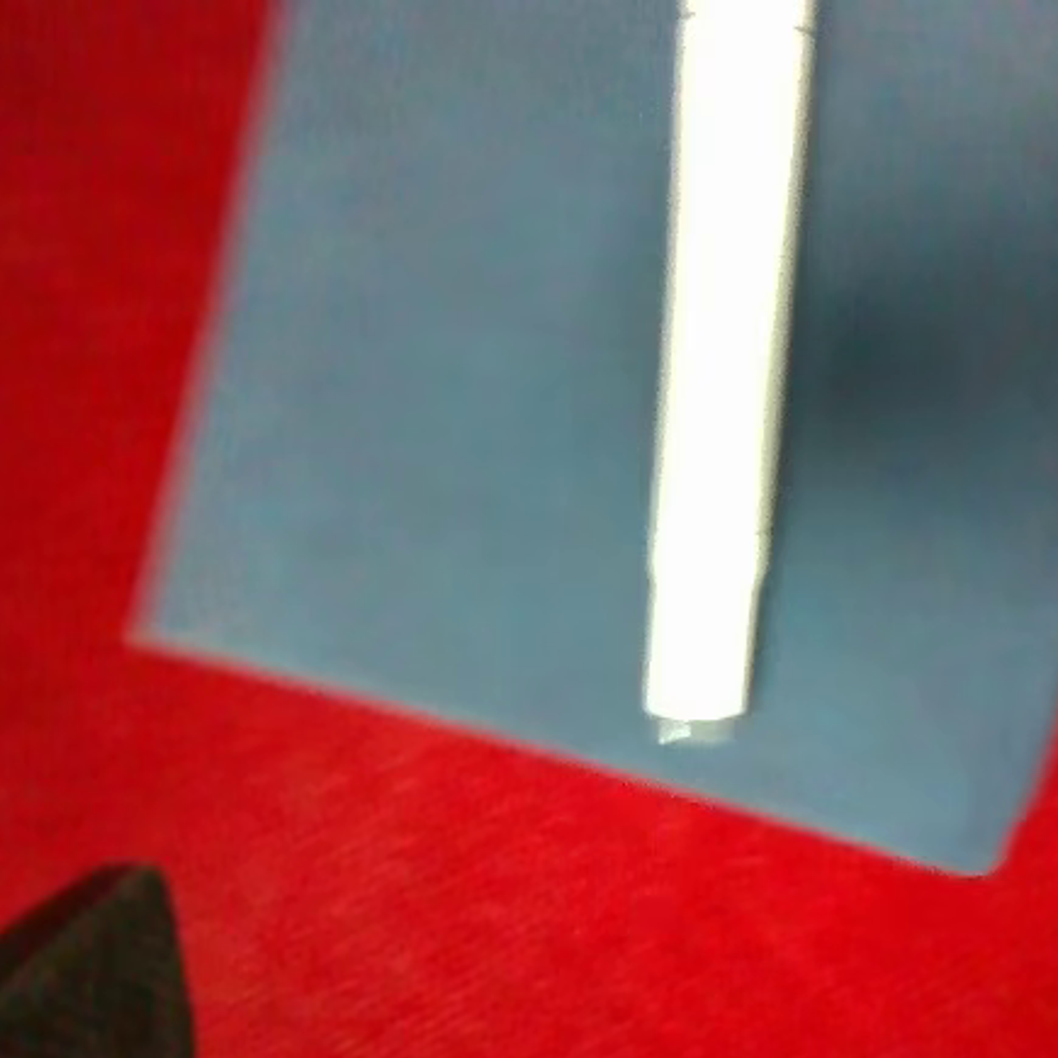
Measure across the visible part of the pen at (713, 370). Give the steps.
Actual size ≈ 2.1 cm
Edges: (659, 367), (783, 374)
Size in the image = √((783 - 659)² + (374 - 367)²) = 124 px
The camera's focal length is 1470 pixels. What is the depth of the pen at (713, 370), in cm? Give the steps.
Distance from the camera = focal length · actual size / size in the image = 1470 · 2.1 / 124 = 24.9 cm
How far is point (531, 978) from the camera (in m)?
0.29
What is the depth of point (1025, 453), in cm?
25.5
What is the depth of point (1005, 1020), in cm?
28.6
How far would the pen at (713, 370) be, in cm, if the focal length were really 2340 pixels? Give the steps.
Distance from the camera = focal length · actual size / size in the image = 2340 · 2.1 / 124 = 39.6 cm
